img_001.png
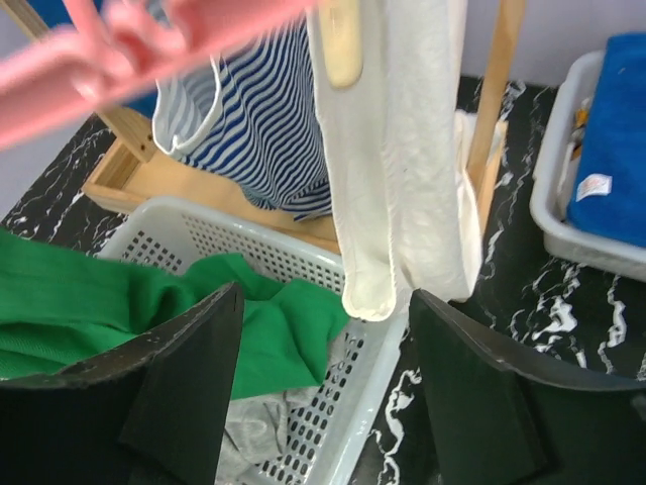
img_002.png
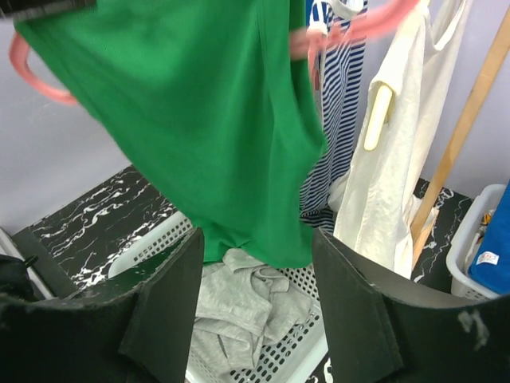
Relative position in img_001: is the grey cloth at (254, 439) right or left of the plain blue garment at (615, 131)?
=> Left
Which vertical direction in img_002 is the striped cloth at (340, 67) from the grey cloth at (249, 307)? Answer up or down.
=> Up
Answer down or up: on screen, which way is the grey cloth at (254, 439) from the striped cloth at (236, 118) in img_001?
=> Down
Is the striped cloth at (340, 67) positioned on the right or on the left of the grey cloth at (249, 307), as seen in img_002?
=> Right
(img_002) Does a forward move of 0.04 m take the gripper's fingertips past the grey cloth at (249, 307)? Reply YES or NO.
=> NO
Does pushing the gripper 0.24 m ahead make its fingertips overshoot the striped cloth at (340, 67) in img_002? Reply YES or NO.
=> NO
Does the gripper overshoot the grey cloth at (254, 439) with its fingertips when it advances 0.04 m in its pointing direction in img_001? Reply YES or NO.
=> YES
